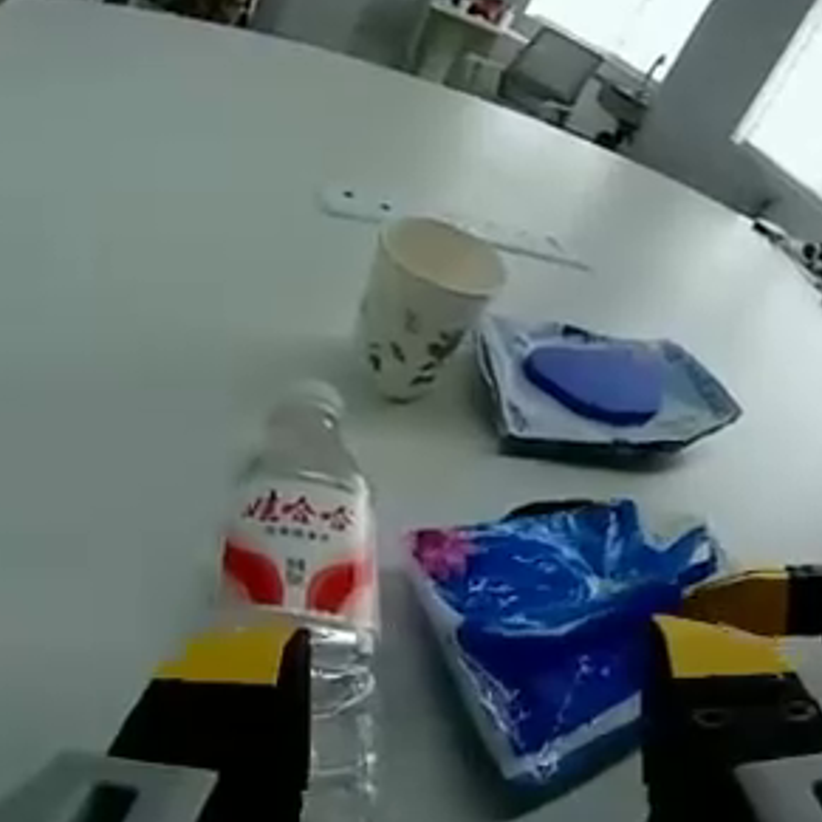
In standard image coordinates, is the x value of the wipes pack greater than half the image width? yes
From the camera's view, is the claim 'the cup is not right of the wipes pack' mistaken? no
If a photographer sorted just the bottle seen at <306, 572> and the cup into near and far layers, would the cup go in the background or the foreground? the background
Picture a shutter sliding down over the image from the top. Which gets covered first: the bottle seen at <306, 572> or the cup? the cup
